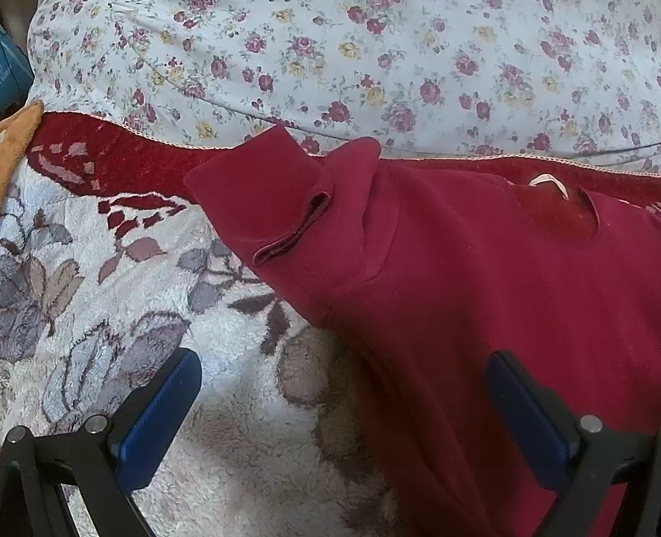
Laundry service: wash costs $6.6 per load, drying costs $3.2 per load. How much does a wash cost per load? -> $6.6 per load
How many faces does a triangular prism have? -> A triangular prism has five faces.
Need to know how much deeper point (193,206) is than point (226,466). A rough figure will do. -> About 176 millimetres
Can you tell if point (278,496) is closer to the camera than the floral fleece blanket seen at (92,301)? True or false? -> True
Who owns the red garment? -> The photo doesn't show who owns it, so I can't tell.
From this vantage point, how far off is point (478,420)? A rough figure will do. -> About 133 millimetres
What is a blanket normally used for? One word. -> Warmth
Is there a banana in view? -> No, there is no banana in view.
